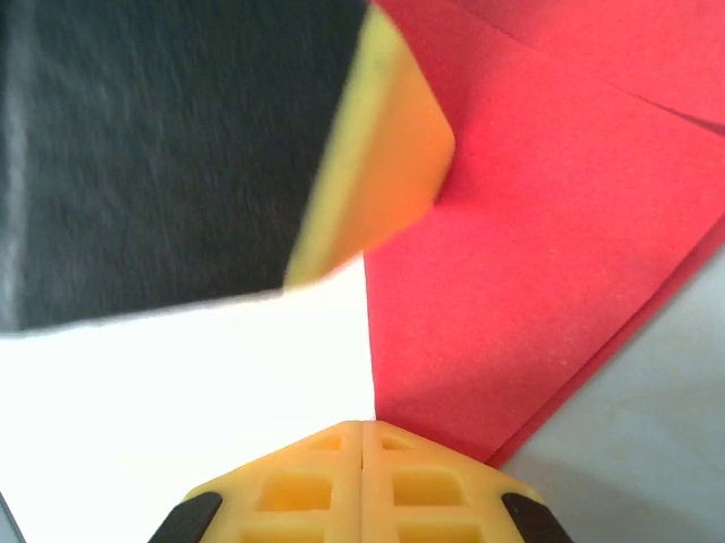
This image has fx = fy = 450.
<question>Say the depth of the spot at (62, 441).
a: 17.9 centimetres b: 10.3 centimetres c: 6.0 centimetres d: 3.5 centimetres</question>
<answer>a</answer>
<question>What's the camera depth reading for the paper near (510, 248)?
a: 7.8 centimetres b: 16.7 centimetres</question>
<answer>a</answer>
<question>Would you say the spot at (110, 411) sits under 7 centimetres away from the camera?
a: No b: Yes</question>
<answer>a</answer>
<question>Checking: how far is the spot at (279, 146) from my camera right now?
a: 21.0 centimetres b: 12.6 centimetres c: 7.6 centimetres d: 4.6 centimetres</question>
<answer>d</answer>
